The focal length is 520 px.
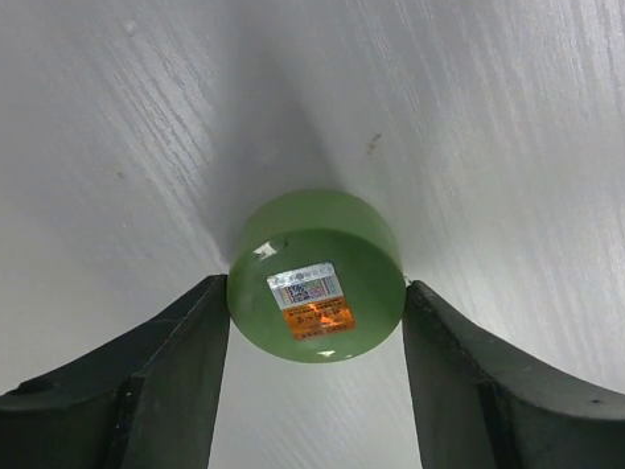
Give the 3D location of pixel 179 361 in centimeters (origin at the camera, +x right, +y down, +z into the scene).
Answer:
(-2.5, 2.3, 9.6)

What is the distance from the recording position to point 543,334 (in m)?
0.173

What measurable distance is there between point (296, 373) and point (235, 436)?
46 mm

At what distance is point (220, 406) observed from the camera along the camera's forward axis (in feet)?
0.641

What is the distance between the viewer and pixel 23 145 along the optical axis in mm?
136

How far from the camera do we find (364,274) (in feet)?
0.419

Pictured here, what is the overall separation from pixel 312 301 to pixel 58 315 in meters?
0.092

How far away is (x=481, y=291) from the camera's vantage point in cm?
16.2

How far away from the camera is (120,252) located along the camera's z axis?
6.11 inches

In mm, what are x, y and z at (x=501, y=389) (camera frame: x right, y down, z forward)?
(27, 22, 75)

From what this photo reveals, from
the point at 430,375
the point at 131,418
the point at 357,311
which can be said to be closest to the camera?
the point at 131,418

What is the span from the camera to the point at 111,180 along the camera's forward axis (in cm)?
14.1

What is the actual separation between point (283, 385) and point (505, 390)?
125 mm

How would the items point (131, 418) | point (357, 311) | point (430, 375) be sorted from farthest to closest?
point (357, 311), point (430, 375), point (131, 418)

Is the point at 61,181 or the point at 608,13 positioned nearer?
the point at 608,13

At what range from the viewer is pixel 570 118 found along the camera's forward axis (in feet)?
0.427

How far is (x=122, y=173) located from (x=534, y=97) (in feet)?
0.358

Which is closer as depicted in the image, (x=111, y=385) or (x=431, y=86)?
(x=111, y=385)

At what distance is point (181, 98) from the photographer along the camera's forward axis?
0.128 metres

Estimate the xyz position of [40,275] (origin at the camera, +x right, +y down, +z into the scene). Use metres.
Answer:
(-0.085, 0.013, 0.160)

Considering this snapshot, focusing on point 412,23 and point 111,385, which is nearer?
point 111,385

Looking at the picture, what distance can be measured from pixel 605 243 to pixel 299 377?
4.29 inches

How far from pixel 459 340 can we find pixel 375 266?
0.033 metres
